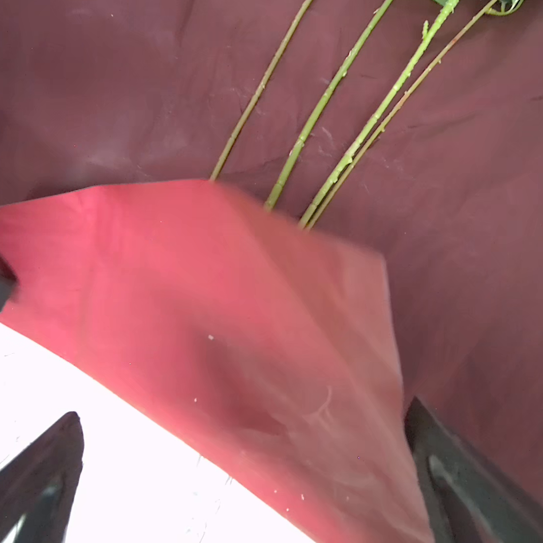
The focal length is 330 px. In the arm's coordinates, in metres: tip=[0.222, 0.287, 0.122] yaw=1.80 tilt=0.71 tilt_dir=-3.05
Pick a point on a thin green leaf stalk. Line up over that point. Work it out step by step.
Thin green leaf stalk: at (446, 11)
Spot straight below the gripper: (221, 374)
Error right in the image ≈ 0.171 m
Error up in the image ≈ 0.249 m
Image right, in the arm's axes = (cos(yaw), sin(yaw)) = (cos(1.80), sin(1.80)) = (-0.227, 0.974)
Image up, in the arm's axes = (-sin(yaw), cos(yaw)) = (-0.974, -0.227)
Move = error right × image right + error up × image up = 0.171 × (-0.227, 0.974) + 0.249 × (-0.974, -0.227) = (-0.281, 0.110) m
Target = tip + move = (0.222, 0.287) + (-0.281, 0.110) = (-0.059, 0.397) m
Distance to move = √((-0.281)² + 0.110²) = 0.302 m
Lined up to begin with (within 0.02 m)? 0.302 ≥ 0.02, so no
